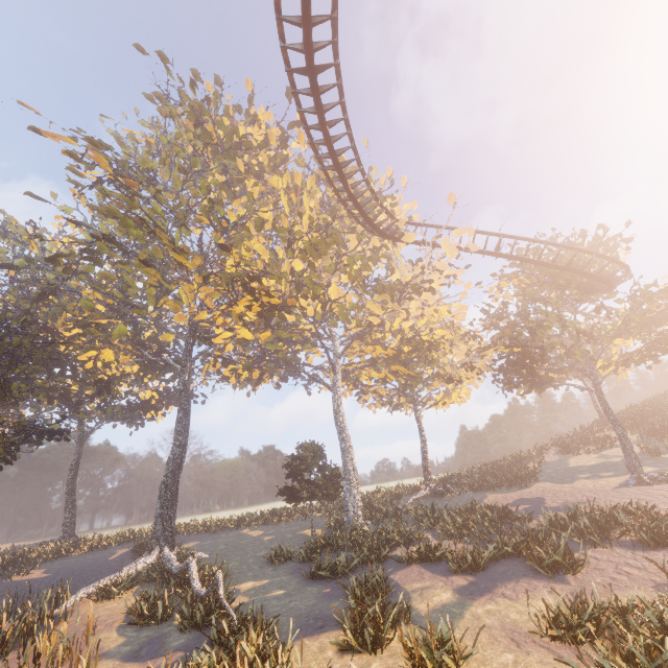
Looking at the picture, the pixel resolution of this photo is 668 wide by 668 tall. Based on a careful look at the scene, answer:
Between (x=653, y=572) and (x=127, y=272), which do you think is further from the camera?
(x=127, y=272)

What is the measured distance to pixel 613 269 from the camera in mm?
22281

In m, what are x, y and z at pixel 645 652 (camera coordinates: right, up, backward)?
(6.95, -7.11, -7.45)

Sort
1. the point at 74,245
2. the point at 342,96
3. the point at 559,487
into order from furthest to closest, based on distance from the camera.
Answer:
1. the point at 74,245
2. the point at 559,487
3. the point at 342,96

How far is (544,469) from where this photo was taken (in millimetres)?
31094

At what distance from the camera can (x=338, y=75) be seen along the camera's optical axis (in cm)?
1475

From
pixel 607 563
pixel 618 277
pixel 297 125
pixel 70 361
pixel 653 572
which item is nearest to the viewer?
pixel 653 572

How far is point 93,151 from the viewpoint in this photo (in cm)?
1908

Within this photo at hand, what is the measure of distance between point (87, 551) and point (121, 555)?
4.54 metres

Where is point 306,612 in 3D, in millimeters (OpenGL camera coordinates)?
(-1081, -10872, -13055)

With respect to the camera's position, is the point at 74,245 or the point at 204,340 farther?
the point at 74,245

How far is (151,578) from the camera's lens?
19062mm

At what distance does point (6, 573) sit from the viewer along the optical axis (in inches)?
878

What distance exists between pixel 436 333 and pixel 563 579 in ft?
66.6

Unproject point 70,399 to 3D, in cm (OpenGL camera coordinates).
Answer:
(-2381, -589, -3017)

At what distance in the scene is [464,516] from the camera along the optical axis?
21.8 meters

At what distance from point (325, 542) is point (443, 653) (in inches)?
546

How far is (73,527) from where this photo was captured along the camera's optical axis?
31656mm

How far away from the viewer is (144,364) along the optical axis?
112 feet

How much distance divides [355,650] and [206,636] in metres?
5.30

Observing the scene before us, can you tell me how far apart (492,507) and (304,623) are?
15379mm

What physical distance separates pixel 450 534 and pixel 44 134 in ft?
98.5

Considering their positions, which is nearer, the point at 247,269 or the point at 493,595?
the point at 493,595
